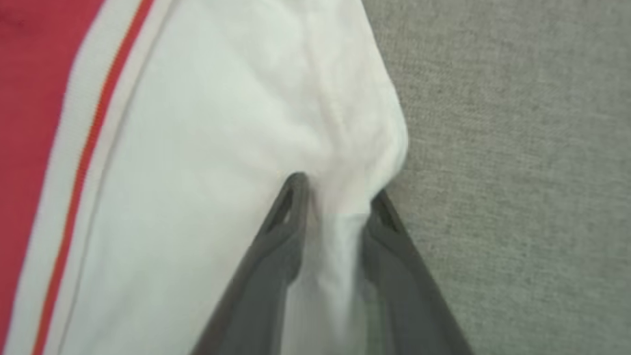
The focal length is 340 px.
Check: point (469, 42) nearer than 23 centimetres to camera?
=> Yes
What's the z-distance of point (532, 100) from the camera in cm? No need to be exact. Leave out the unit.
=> 10
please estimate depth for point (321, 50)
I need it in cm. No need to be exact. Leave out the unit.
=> 10
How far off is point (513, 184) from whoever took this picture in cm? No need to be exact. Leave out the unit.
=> 10
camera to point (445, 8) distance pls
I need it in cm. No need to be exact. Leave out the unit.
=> 10
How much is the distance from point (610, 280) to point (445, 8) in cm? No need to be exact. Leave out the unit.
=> 9
